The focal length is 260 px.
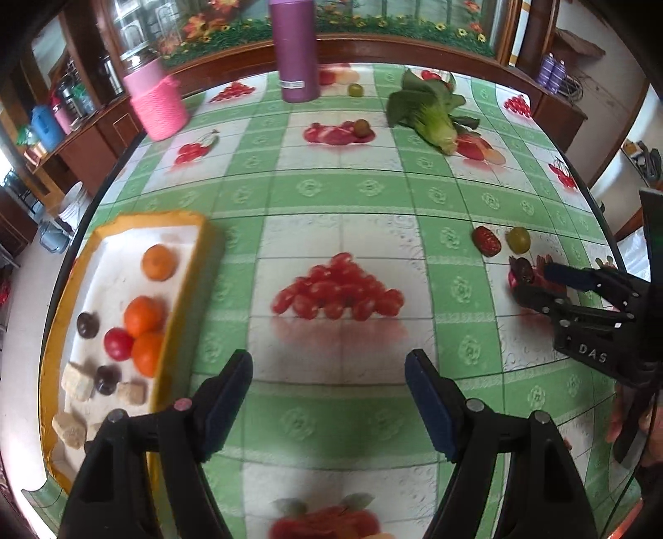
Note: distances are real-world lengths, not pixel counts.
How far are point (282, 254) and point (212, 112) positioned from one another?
0.340 m

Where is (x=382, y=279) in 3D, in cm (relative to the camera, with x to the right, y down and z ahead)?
(4.1, -0.5, 18.8)

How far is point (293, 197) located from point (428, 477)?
0.256 metres

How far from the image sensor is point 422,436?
14.1 cm

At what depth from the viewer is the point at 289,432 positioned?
0.147 m

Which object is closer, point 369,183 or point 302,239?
point 302,239

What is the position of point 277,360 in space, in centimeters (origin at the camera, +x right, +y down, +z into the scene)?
(-3.5, 5.1, 16.8)

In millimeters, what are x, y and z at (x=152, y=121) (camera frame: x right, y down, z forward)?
(-279, -261, 269)

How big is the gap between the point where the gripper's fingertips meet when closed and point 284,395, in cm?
5.5

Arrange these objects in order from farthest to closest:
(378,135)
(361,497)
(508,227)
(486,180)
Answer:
(378,135)
(486,180)
(508,227)
(361,497)

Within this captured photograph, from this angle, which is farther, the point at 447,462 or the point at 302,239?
the point at 302,239

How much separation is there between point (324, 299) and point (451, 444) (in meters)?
0.135

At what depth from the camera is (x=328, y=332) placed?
174 mm

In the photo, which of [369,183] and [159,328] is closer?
[159,328]

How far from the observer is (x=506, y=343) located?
0.534 ft

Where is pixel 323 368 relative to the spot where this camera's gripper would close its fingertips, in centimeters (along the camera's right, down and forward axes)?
(-0.3, 2.1, 3.4)

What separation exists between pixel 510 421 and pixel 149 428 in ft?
0.403

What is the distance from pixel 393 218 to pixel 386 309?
0.274ft

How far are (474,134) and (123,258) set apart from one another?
1.584 ft

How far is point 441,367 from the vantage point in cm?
16.0

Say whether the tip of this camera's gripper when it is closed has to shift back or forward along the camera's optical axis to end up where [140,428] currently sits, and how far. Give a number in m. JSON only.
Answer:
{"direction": "back", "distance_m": 0.072}

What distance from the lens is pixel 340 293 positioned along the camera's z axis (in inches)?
7.29

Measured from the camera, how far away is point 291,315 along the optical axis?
0.590ft

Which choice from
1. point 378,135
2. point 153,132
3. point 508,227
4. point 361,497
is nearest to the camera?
point 361,497

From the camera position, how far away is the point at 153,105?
24.4 cm

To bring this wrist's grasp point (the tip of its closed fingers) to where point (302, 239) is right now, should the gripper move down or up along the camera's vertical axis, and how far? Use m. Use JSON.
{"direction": "up", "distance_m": 0.073}

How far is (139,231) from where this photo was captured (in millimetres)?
197
